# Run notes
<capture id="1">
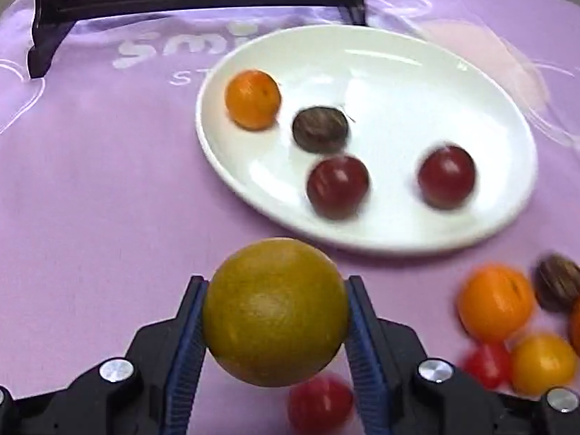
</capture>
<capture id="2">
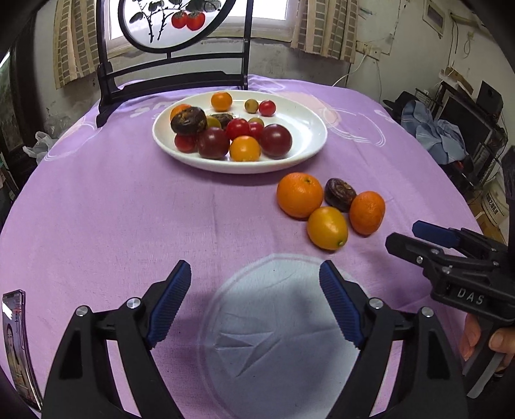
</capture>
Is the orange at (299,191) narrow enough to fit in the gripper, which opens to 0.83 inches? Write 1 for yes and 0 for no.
0
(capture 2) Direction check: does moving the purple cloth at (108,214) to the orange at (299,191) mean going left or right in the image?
right
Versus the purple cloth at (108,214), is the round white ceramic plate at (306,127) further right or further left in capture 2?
right
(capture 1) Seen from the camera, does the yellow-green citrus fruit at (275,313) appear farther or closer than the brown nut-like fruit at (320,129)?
closer
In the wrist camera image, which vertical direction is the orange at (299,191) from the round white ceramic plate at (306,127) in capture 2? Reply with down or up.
down
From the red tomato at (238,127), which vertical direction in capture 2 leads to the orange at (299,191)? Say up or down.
down
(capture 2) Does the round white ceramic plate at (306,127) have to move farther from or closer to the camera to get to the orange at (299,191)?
closer
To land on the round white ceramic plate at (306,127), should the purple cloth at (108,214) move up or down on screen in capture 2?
up
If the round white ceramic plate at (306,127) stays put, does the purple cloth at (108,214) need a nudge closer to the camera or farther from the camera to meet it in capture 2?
farther
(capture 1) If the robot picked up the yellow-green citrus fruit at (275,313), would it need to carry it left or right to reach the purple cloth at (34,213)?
left
